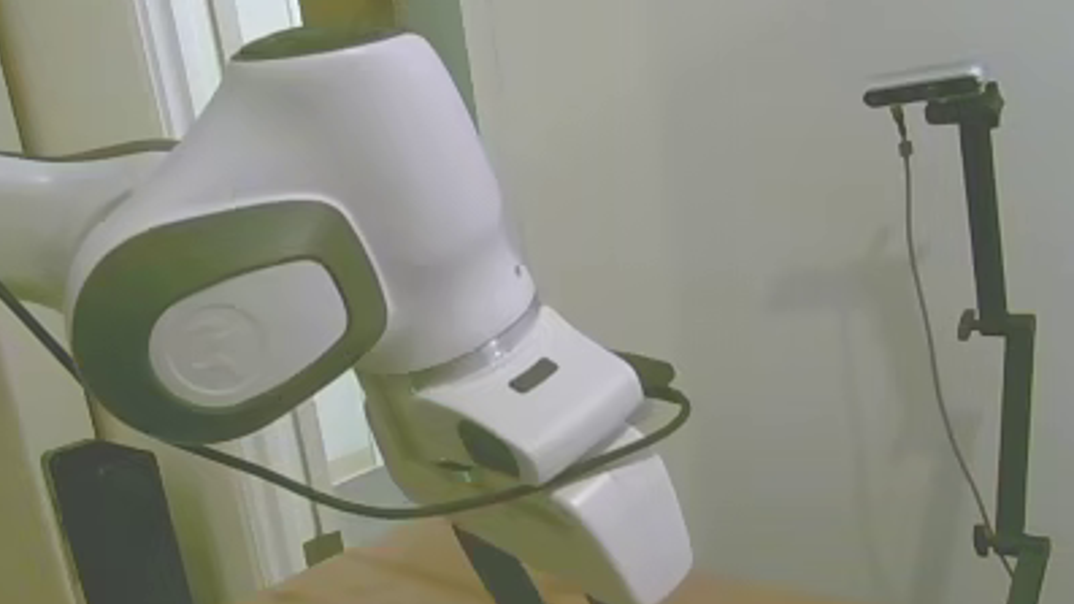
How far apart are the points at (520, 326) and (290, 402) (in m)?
0.10
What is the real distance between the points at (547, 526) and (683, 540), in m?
0.06
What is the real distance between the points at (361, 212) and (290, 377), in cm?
6.6
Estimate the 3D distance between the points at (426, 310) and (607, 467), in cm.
9.5
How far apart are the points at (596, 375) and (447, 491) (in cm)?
13.5
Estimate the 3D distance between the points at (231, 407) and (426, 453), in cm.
9.7
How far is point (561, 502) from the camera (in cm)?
42.1
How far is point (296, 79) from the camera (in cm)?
37.3
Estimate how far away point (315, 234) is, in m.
0.38
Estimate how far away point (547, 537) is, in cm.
46.9
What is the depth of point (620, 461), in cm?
42.9
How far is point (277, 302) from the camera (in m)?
0.37
